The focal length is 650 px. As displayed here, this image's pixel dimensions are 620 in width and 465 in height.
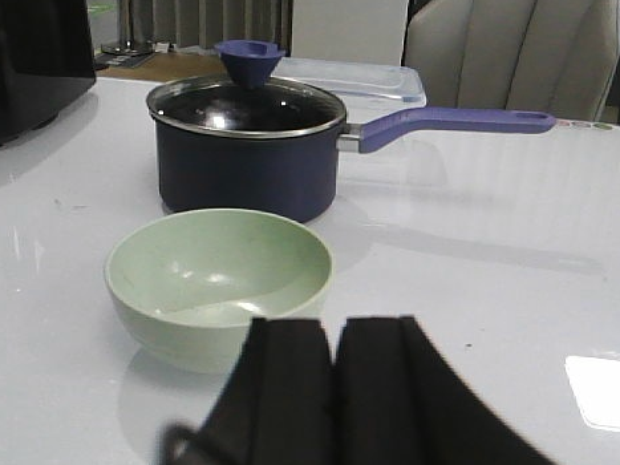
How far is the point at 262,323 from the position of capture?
108mm

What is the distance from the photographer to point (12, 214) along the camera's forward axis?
58.6 centimetres

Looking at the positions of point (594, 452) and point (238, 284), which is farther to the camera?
point (238, 284)

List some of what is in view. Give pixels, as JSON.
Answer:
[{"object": "clear container", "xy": [353, 80]}]

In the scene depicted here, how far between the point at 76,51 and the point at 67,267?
1.242 feet

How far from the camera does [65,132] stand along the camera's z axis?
0.79 metres

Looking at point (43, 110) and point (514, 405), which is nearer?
point (514, 405)

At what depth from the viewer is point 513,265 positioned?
20.27 inches

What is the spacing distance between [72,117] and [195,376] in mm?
549

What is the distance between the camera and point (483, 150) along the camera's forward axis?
29.38 inches

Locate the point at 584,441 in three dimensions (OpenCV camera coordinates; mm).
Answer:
(146, 110, 350)

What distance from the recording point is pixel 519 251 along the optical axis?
535 mm

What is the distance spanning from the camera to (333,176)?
0.59 meters

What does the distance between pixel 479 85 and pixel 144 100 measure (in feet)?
3.12

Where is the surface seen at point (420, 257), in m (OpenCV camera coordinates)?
(0.089, 0.020, 0.524)

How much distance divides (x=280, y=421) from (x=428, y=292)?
1.319 feet

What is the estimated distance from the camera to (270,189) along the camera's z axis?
53.1 cm

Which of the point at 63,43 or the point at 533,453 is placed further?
the point at 63,43
